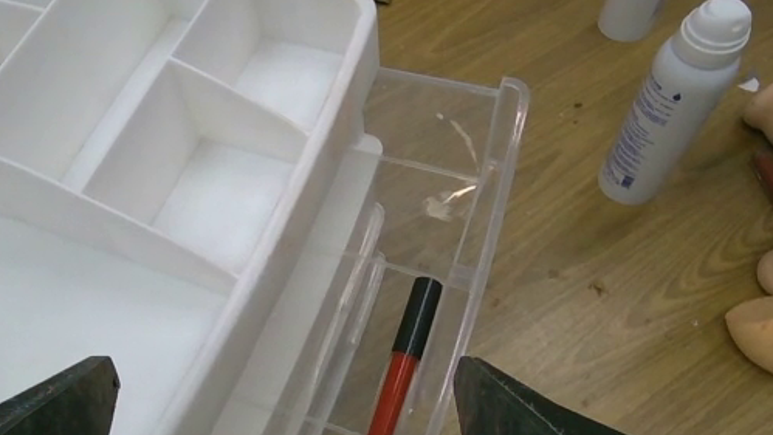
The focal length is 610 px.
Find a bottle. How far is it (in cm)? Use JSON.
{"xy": [696, 64], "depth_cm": 33.1}
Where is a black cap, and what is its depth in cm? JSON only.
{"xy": [420, 310], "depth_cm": 26.4}
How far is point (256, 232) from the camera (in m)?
0.233
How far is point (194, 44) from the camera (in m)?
0.230
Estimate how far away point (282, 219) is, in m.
0.210
